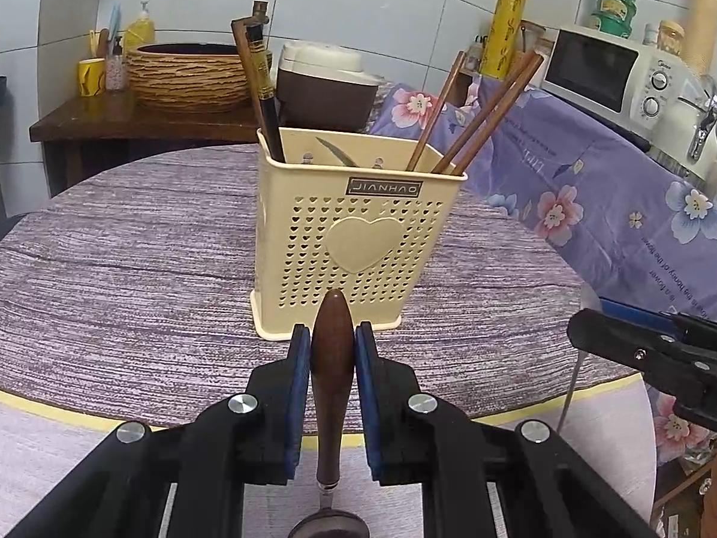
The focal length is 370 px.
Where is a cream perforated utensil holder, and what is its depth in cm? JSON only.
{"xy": [355, 234], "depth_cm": 25.0}
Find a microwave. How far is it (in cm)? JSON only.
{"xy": [620, 78], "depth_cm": 66.9}
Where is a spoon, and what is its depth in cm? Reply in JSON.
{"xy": [331, 378], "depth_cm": 11.3}
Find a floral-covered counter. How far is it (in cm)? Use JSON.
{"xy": [602, 198], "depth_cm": 66.6}
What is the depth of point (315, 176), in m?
0.214
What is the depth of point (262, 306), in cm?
27.9
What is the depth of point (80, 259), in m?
0.315
